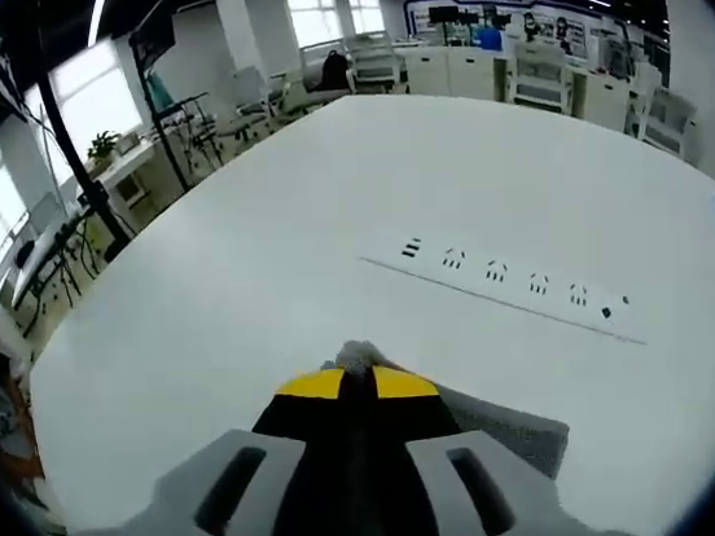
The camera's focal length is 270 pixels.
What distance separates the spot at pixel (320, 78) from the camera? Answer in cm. Around 214.5 centimetres.
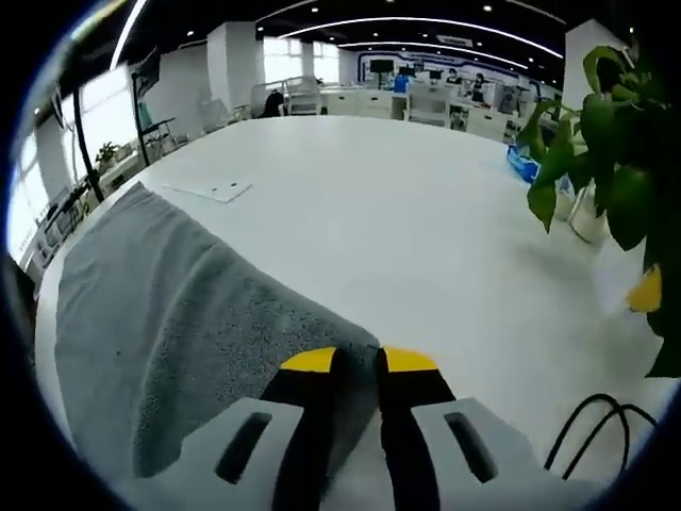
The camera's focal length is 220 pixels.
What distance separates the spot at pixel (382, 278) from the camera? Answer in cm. Around 17.0 centimetres.
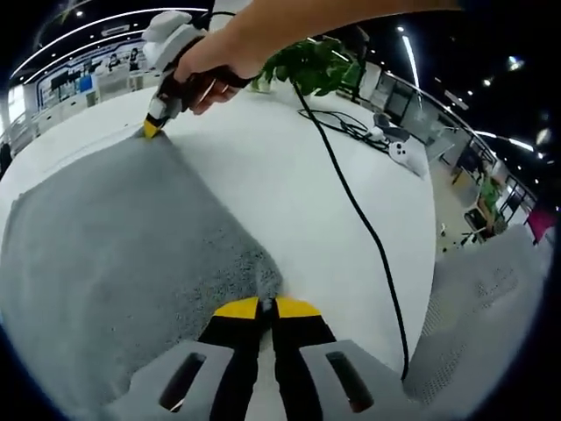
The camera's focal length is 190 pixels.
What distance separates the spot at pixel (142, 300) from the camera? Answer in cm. Around 9.3 centimetres.
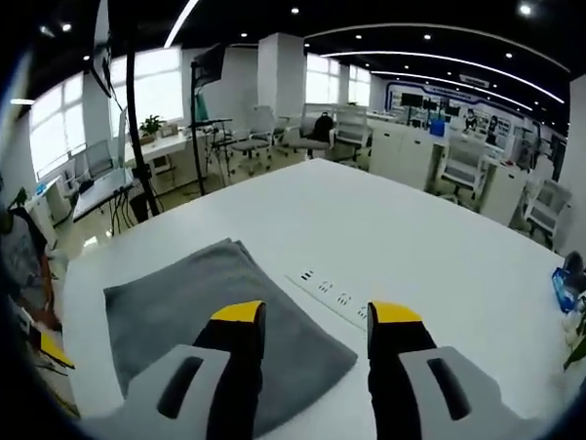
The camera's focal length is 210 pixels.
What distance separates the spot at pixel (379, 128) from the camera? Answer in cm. Around 221.1 centimetres.
